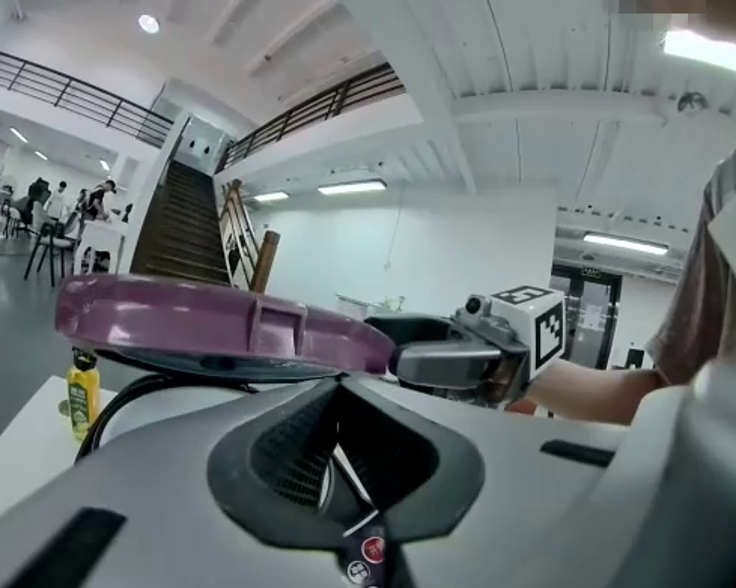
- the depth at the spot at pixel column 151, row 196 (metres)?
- 1.39 m
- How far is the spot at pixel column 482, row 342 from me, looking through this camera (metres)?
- 0.20 m
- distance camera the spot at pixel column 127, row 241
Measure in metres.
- 1.33 m
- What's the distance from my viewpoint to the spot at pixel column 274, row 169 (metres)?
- 3.08 m
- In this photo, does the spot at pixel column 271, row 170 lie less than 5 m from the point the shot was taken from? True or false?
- true
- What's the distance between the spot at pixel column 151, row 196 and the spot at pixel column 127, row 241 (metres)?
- 0.48 m
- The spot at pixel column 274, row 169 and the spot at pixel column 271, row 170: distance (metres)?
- 0.09 m
